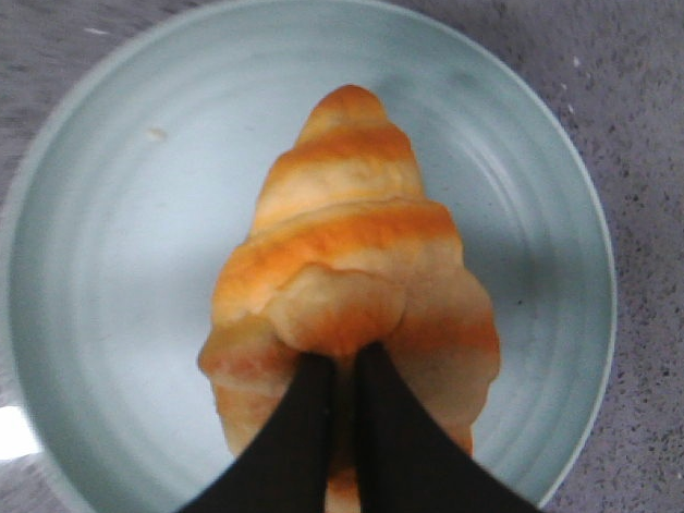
How long would a straight line from the pale green plate seen at (126, 267) to the spot at (73, 110) be?
=> Around 0.054 meters, point to point.
Tell me how far into the scene the spot at (112, 160) sits, measured from the camera.
=> I'd say 0.181 meters.
What's the depth of the pale green plate seen at (126, 267) in this frame?
=> I'd say 0.187 meters.
Check whether the spot at (675, 218) lies at a greater depth than the spot at (590, 266).
=> yes
I'm trying to figure out if the spot at (620, 308) or the spot at (73, 110) is closer to the camera. Which?
=> The spot at (73, 110) is closest.
What is the distance between the camera and the spot at (183, 412)?
=> That's 0.192 meters.
